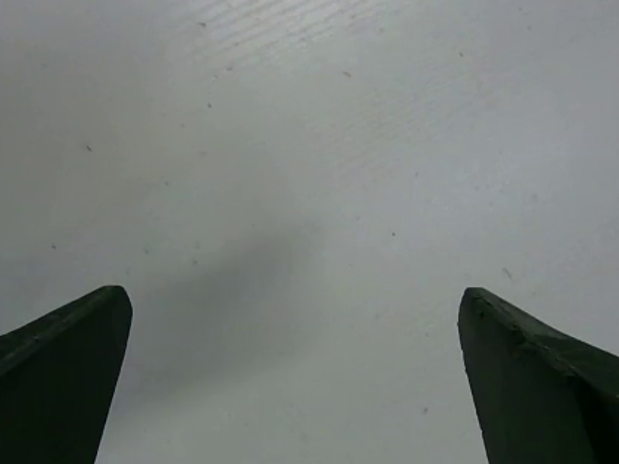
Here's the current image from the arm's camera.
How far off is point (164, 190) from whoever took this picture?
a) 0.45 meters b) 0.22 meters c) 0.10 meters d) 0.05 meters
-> b
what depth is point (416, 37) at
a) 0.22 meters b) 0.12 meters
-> a
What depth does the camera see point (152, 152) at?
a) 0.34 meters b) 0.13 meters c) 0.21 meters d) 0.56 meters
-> c
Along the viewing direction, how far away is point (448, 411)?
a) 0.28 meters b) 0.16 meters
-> a
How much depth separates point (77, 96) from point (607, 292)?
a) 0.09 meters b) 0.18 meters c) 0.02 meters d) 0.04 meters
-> a
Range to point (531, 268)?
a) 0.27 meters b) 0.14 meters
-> a
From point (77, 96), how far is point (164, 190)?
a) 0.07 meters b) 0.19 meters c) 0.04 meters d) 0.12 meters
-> c
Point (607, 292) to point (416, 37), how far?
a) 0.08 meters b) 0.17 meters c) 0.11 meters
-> b
